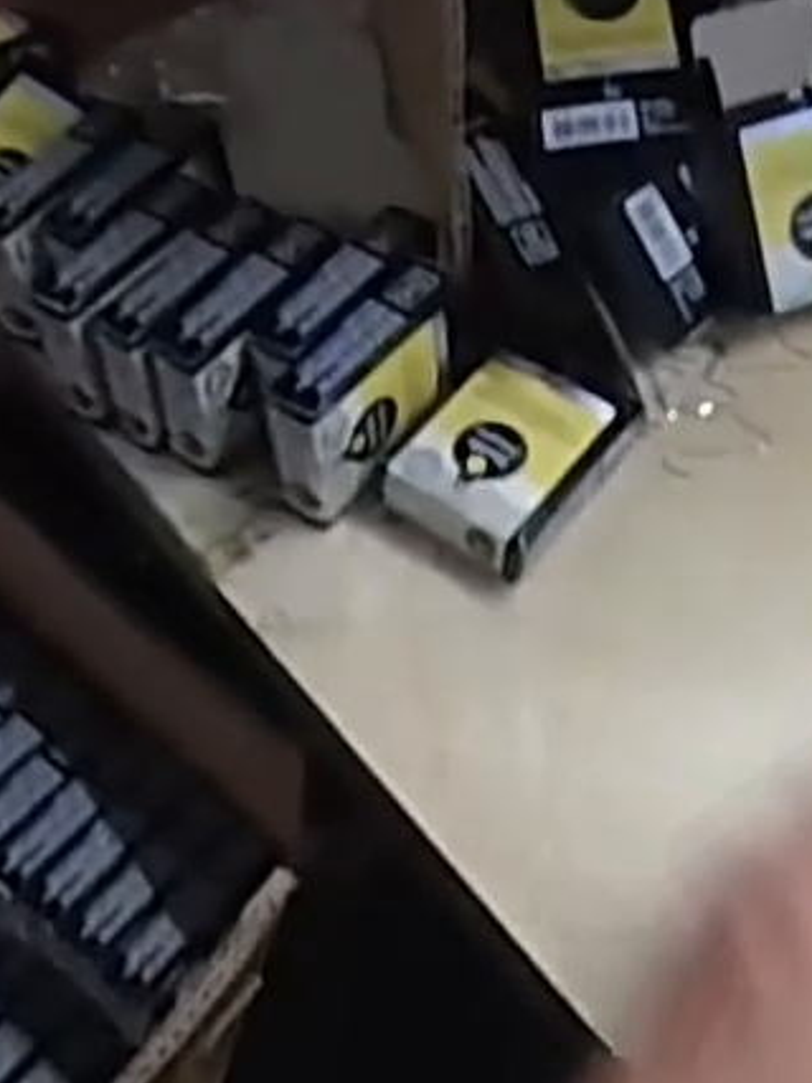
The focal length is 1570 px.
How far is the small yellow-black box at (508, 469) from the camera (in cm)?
49.6
